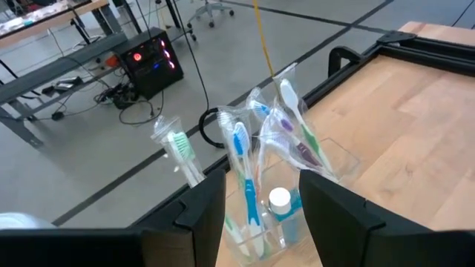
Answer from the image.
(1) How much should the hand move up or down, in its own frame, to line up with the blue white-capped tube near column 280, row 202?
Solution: 9.7 centimeters down
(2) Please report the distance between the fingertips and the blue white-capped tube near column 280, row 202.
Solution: Approx. 15.6 centimeters
